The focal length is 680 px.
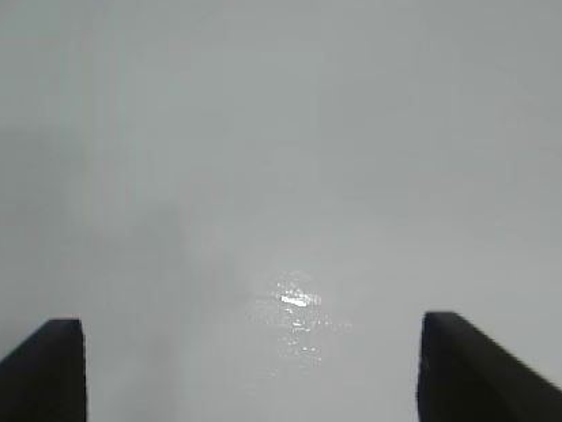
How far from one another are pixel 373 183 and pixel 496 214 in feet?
0.24

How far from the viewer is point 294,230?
39.7cm

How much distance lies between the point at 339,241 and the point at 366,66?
0.14 metres

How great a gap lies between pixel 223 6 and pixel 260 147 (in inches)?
5.26

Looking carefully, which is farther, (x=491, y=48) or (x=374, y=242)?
(x=491, y=48)

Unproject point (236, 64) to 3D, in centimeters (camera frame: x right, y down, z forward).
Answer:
(-3.1, -10.1, 46.4)

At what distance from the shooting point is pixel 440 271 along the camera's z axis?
389 mm

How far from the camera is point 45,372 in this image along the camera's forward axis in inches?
3.82

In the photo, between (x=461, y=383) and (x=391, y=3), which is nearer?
(x=461, y=383)

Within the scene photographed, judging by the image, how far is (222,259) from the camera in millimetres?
384

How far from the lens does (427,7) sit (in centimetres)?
50.5

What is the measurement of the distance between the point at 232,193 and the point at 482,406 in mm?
319

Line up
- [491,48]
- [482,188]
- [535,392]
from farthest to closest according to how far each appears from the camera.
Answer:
[491,48] > [482,188] > [535,392]

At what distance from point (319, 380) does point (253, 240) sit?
0.285 ft

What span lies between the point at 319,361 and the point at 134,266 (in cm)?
11.4

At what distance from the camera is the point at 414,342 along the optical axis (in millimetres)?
366

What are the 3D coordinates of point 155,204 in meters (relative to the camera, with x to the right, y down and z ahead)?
(-0.074, -0.004, 0.401)

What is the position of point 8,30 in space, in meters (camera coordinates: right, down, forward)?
(-0.194, -0.128, 0.471)

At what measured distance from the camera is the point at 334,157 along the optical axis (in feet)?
1.40

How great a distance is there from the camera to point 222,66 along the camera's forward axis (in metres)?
0.46

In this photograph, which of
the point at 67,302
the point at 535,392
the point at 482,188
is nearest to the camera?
the point at 535,392

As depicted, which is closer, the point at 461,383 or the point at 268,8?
the point at 461,383

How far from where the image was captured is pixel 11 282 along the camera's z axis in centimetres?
36.9
